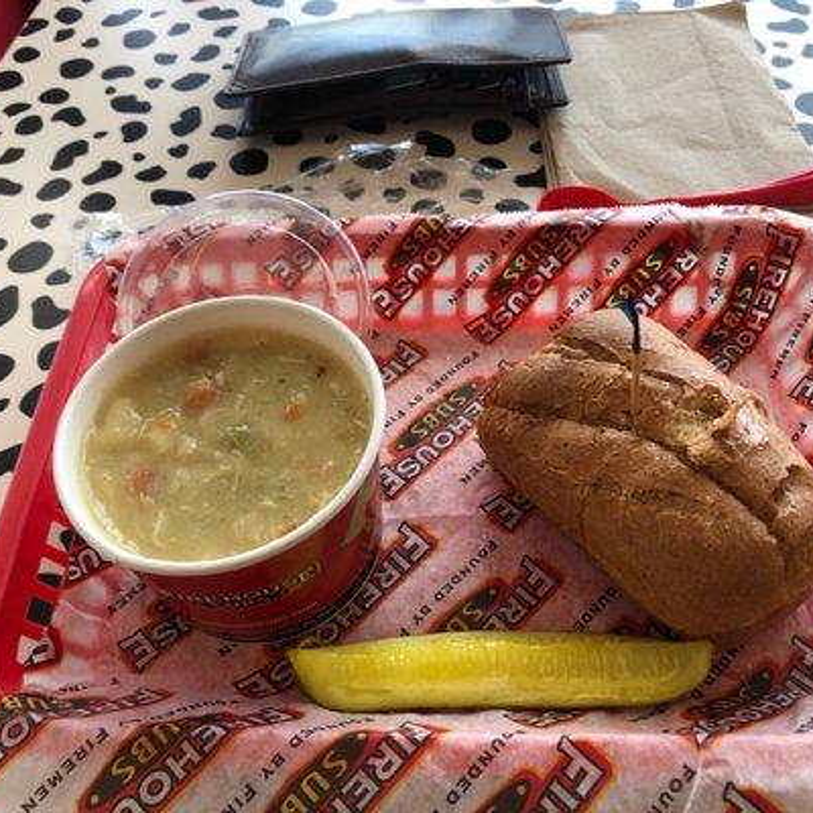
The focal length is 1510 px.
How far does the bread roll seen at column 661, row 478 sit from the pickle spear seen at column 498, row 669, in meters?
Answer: About 0.078 m apart.
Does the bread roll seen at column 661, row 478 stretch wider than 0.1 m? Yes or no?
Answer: No.
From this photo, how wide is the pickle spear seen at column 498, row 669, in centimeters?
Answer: It measures about 2.3 cm.
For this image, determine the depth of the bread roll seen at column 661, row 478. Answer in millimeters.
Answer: 469 mm.
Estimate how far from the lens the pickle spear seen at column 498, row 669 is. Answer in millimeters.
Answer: I'd estimate 465 mm.
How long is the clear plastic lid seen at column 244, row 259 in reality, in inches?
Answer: Somewhere around 3.5 in.
